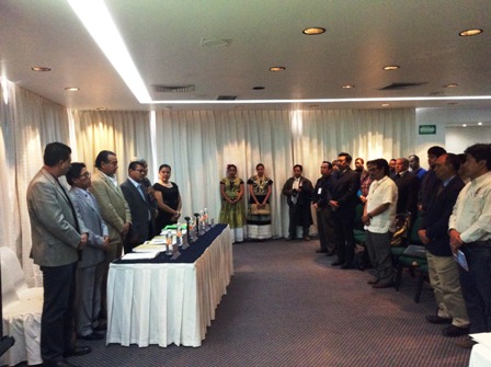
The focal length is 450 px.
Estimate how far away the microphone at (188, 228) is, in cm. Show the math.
Edge pixels: (187, 216), (190, 243)
Real size across the line of sight ≈ 29.7 cm
Size in the image = sqrt((190 - 187)^2 + (243 - 216)^2) = 27 px
Distance = focal length * real size / size in the image = 450 * 29.7 / 27 = 495.0 cm
